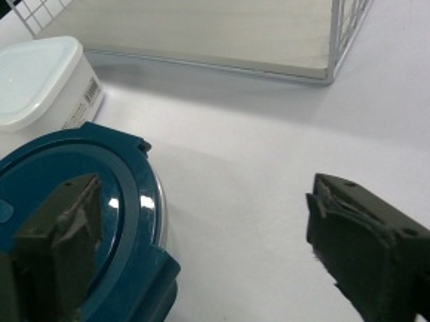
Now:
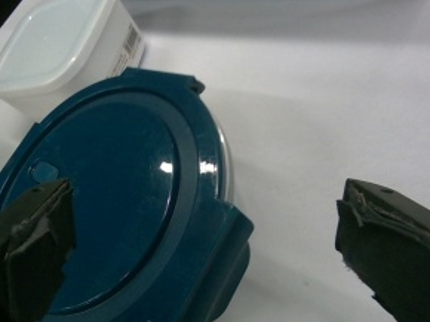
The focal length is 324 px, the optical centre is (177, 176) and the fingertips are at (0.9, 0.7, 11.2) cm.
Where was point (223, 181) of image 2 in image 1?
[158, 230]
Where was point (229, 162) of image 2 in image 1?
[164, 214]
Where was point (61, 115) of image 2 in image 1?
[21, 156]
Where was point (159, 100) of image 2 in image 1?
[111, 154]
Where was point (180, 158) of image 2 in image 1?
[124, 206]
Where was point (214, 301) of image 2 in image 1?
out of view
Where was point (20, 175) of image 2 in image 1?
out of view
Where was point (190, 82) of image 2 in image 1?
[139, 142]
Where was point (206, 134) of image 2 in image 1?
[148, 189]
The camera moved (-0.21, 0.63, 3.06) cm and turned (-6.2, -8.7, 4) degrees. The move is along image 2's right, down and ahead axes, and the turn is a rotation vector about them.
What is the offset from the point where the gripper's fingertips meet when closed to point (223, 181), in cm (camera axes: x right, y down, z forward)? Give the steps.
Match in image 1: (158, 230)
Lens distortion: small
Without the rotation = (158, 230) rotated by (6.2, 8.7, -4) degrees = (210, 194)
Shift in x = 210 - 223 = -13 px
Pixels from centre = 210 - 177 = 33 px
Depth = (focal length × move right - pixels from centre × move ahead) / shift = (324 × (-0.21) - 33 × 3.06) / (-13) = (-68.04 - 100.98) / (-13) = -169.02 / (-13) = 13.0 cm
Right of the camera = (x - centre x) × depth / focal length = (223 - 177) × 13.0 / 324 = 1.8 cm
Down from the camera = (y - centre y) × depth / focal length = (181 - 176) × 13.0 / 324 = 0.2 cm
From the fingertips = (right, down, depth) - fingertips = (1.8, 0.2, 13.0) - (0.9, 0.7, 11.2) = (0.9, -0.5, 1.8) cm
Would closing now pinch that exact spot? no
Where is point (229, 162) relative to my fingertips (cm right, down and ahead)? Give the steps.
Match in image 1: (164, 214)
Lens distortion: small
Without the rotation = (164, 214) rotated by (6.2, 8.7, -4) degrees = (215, 178)
Shift in y = 178 - 162 = 16 px
Pixels from centre = 178 - 176 = 2 px
Depth = (focal length × move down - pixels from centre × move ahead) / shift = (324 × 0.63 - 2 × 3.06) / 16 = (204.12 - 6.12) / 16 = 198 / 16 = 12.4 cm
Right of the camera = (x - centre x) × depth / focal length = (229 - 177) × 12.4 / 324 = 2.0 cm
Down from the camera = (y - centre y) × depth / focal length = (162 - 176) × 12.4 / 324 = -0.5 cm
From the fingertips = (right, down, depth) - fingertips = (2.0, -0.5, 12.4) - (0.9, 0.7, 11.2) = (1.1, -1.2, 1.2) cm
Would closing now pinch that exact spot? maybe
